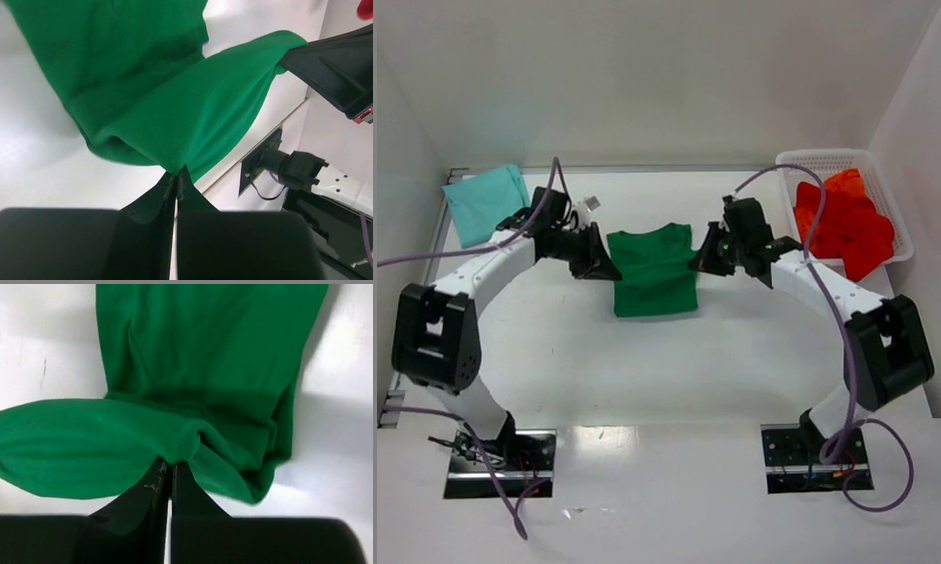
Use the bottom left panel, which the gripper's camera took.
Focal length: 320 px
Input: Quick one: pixel (314, 298) or pixel (258, 489), which is farther out from the camera?
[1] pixel (258, 489)
[2] pixel (314, 298)
Output: 1
Input: How long would a straight line from the green t-shirt at (202, 330) to pixel (314, 298) be?
[1] 4.2 centimetres
[2] 8.4 centimetres
Output: 2
Input: Given pixel (270, 285) and the green t-shirt at (202, 330), return the one farther from the camera.
[1] pixel (270, 285)
[2] the green t-shirt at (202, 330)
Output: 2
